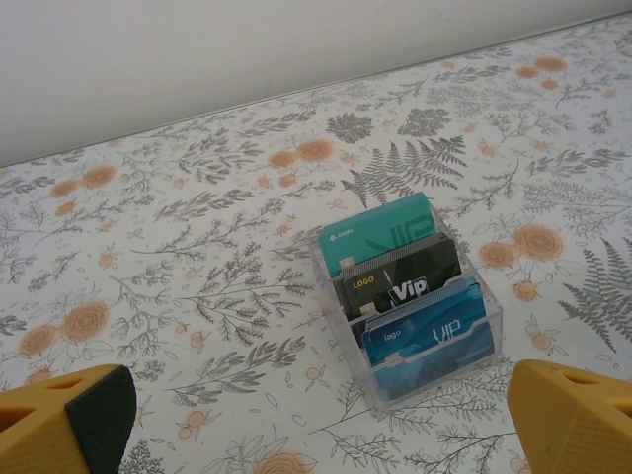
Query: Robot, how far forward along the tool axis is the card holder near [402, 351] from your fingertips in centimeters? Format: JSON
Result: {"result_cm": 13.6}
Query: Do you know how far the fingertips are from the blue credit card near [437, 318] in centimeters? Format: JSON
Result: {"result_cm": 19.3}
